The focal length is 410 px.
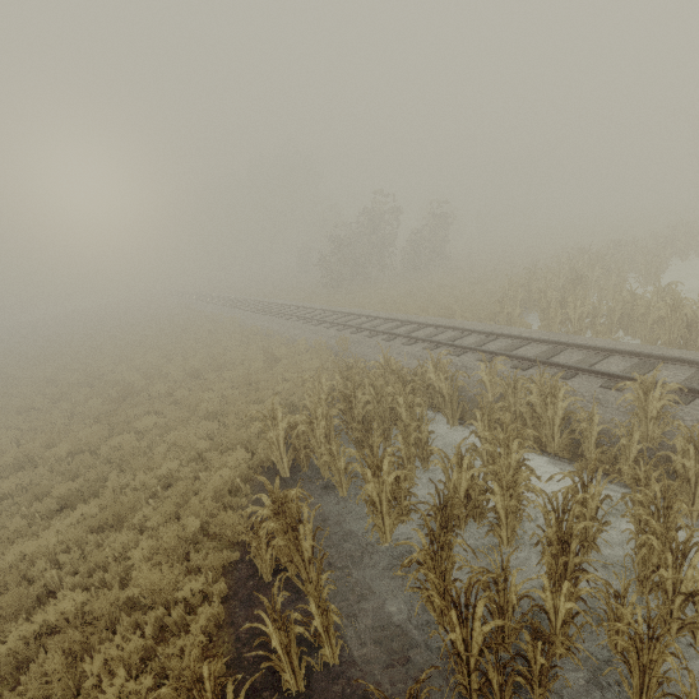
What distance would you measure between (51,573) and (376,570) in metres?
5.88

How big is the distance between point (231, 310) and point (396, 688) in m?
30.3

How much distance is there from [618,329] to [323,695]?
1413 cm

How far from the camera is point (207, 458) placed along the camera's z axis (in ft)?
34.6

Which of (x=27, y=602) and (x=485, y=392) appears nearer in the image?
(x=27, y=602)

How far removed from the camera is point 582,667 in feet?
13.3

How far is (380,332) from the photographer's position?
56.2 ft

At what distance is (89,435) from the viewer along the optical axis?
1271 cm

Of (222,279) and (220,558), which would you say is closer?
(220,558)

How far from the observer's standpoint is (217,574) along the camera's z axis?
6.67 meters

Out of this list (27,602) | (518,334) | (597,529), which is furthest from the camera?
(518,334)

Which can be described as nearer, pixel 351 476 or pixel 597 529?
pixel 597 529

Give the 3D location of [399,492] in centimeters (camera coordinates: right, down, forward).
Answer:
(89, 252, 699)

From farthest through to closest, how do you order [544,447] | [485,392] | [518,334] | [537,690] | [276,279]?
[276,279] → [518,334] → [485,392] → [544,447] → [537,690]

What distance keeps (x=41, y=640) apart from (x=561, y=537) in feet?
25.0

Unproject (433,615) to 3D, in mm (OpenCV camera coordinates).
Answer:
(1074, 3410, 5010)

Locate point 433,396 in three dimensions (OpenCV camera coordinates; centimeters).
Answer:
(211, 118, 1013)

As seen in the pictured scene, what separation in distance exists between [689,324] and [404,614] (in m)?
11.1

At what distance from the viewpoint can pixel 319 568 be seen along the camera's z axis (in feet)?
19.5

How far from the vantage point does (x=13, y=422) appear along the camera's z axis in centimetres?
1581

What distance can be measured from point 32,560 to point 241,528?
15.4 feet
